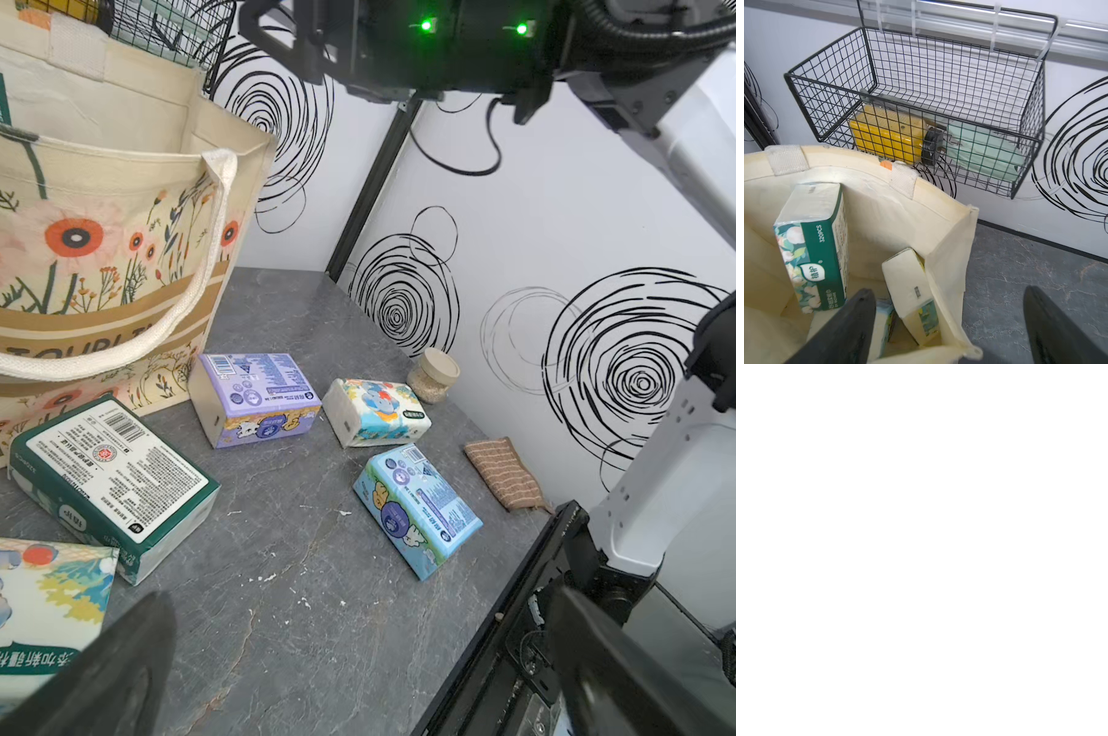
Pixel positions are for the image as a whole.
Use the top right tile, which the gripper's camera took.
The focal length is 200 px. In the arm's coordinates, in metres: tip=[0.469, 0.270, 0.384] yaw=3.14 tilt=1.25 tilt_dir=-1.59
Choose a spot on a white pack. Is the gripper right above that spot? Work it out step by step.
White pack: at (908, 284)
Where the gripper would land: (943, 337)
Offset right in the image ≈ -0.049 m
Offset up in the image ≈ 0.083 m
Image right, in the arm's axes = (cos(yaw), sin(yaw)) = (cos(3.14), sin(3.14)) = (-1.000, 0.002)
Image up, in the arm's axes = (-sin(yaw), cos(yaw)) = (-0.002, -1.000)
Move = offset right × image right + offset up × image up = -0.049 × (-1.000, 0.002) + 0.083 × (-0.002, -1.000) = (0.049, -0.083) m
Target = tip + move = (0.469, 0.270) + (0.049, -0.083) = (0.518, 0.187) m
Length of the move = √(0.049² + (-0.083)²) = 0.096 m
Lined up (within 0.02 m)? 0.096 ≥ 0.02, so no
